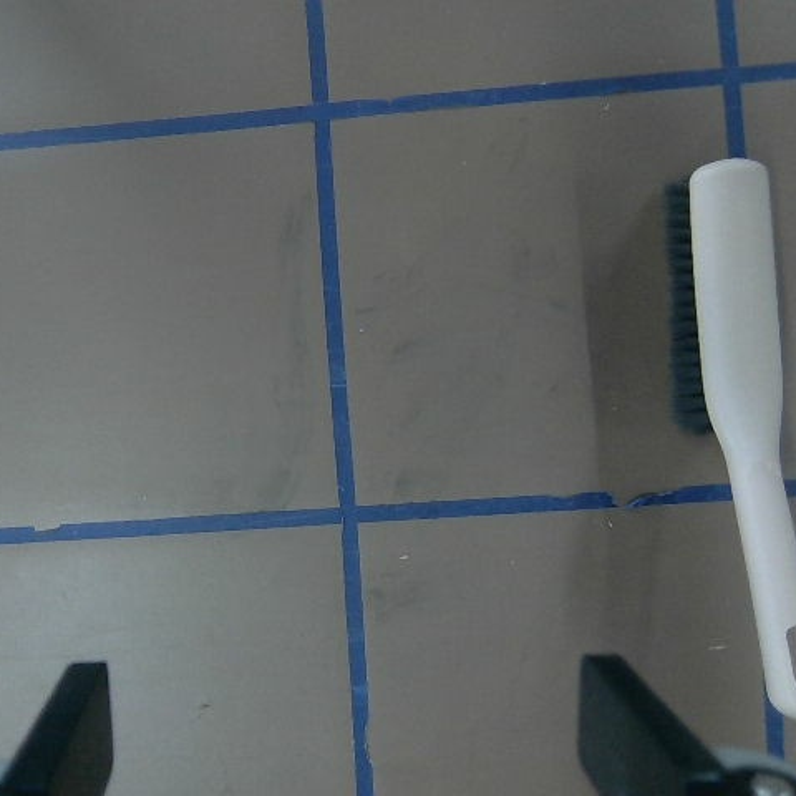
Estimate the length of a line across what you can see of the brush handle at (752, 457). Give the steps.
True span ≈ 26.9 cm
Opposite edges: (724, 162), (777, 705)
Apparent span = √((777 - 724)² + (705 - 162)²) = 546 px
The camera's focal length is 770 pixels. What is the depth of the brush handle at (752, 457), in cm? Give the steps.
Depth = focal length · true span / apparent span = 770 · 26.9 / 546 = 37.9 cm
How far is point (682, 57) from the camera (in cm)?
44.0
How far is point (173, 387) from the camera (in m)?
0.462
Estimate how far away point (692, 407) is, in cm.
44.3
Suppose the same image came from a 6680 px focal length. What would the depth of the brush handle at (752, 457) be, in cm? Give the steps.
Depth = focal length · true span / apparent span = 6680 · 26.9 / 546 = 329.1 cm
